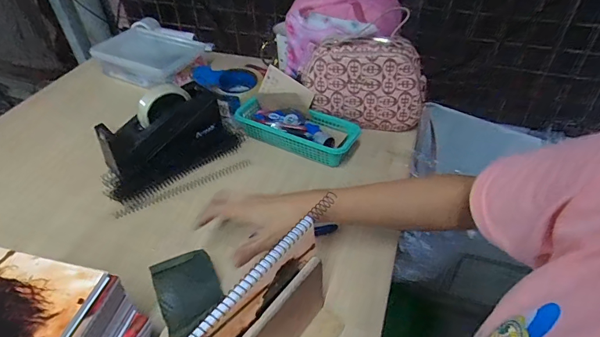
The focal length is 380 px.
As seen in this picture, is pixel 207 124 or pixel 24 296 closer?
pixel 24 296

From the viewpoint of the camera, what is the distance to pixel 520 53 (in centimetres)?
90.2

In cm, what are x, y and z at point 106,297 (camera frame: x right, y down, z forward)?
(-18.6, 12.4, 36.8)

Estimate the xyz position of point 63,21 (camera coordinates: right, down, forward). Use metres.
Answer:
(-0.674, -0.419, 1.091)

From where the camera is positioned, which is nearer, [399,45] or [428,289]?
[399,45]

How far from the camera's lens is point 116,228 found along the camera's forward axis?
0.580 meters

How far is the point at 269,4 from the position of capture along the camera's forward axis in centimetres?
96.8

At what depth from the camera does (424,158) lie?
0.718 meters

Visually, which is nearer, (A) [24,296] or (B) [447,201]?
(A) [24,296]

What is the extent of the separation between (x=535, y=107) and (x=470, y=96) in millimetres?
156

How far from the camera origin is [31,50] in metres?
1.190

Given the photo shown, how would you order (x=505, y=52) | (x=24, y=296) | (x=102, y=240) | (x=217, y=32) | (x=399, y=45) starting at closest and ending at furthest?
(x=24, y=296) < (x=102, y=240) < (x=399, y=45) < (x=505, y=52) < (x=217, y=32)

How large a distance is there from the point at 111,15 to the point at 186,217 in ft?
2.745

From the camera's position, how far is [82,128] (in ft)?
2.437

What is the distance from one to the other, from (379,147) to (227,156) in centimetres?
28.0

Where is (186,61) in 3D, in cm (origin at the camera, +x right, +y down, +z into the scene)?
(-26.3, -24.9, 88.9)

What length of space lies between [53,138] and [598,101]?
118.4 cm

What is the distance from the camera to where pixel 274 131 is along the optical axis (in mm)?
689

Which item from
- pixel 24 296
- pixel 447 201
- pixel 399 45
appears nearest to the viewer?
pixel 24 296

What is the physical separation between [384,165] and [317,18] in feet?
1.039

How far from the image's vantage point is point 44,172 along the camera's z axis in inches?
26.79

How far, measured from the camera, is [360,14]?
0.702 m

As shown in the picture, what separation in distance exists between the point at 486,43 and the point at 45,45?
49.00 inches
